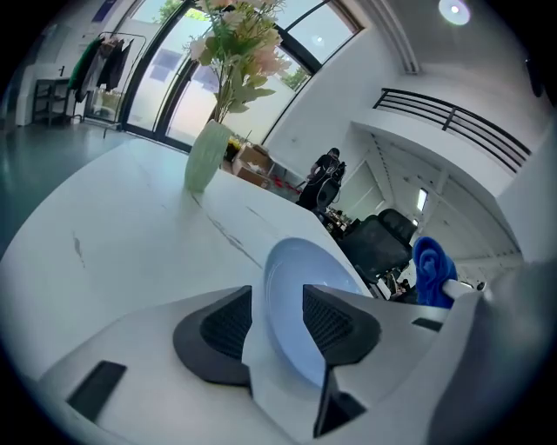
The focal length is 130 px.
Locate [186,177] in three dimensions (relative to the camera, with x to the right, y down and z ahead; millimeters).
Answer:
(-163, -78, 197)

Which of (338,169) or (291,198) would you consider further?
(291,198)

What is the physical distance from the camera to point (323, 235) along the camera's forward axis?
18.83 inches

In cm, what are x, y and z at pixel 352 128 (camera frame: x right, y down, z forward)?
(160.3, -204.6, 227.3)

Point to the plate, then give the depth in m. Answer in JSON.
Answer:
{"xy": [306, 279], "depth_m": 0.228}

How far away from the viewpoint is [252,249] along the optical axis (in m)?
0.207

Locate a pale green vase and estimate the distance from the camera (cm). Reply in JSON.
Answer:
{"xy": [206, 157], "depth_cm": 18.1}

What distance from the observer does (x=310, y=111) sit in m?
1.889

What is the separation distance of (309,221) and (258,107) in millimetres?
2443

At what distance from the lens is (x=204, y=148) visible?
0.170m

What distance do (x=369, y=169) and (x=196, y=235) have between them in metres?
4.560

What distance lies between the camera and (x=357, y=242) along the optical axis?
0.987 meters

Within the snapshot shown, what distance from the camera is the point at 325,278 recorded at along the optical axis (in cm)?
25.5

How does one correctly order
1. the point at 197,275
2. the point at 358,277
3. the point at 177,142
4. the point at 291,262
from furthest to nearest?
the point at 177,142, the point at 358,277, the point at 291,262, the point at 197,275

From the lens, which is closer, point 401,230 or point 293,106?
point 401,230

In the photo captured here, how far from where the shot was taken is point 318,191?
191.5 cm

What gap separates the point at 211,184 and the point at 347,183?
3.998 metres

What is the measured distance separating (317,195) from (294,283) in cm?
186.8

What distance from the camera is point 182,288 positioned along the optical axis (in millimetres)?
103
